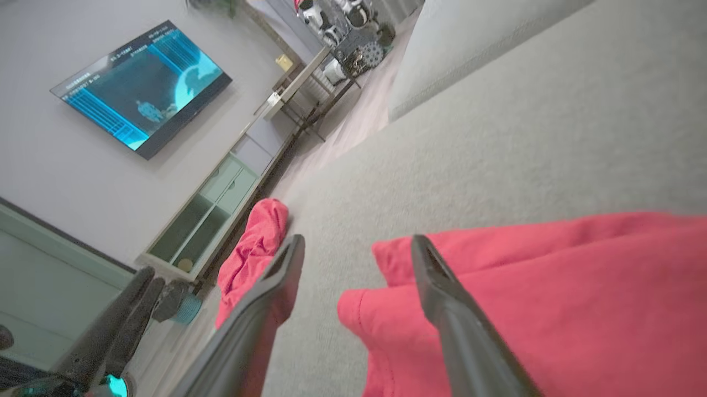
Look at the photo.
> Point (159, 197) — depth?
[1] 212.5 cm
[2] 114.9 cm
[1] 212.5 cm
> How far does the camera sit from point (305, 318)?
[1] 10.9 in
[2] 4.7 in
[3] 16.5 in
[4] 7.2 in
[1] 10.9 in
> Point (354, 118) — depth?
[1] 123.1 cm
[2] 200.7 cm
[2] 200.7 cm
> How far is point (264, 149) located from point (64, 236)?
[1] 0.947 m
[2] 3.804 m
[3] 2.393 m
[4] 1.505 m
[4] 1.505 m
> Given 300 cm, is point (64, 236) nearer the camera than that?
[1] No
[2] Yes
[2] Yes
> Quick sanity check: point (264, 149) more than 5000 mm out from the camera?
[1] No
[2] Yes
[1] No
